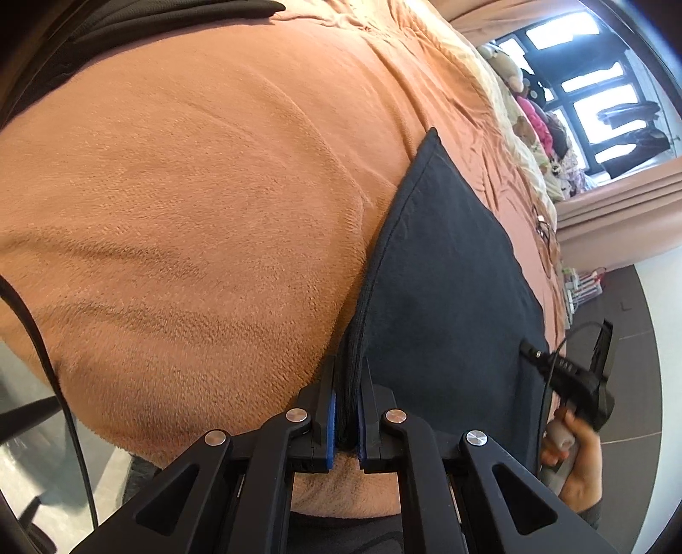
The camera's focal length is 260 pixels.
Please report the distance between the lens and the black cloth @ (448,273). Answer in centimeters. (Use "unknown" if it's out of view.)
20.7 cm
Point to the orange blanket, then give the depth in centimeters. (Use "unknown" if it's out of view.)
(192,192), 9.7 cm
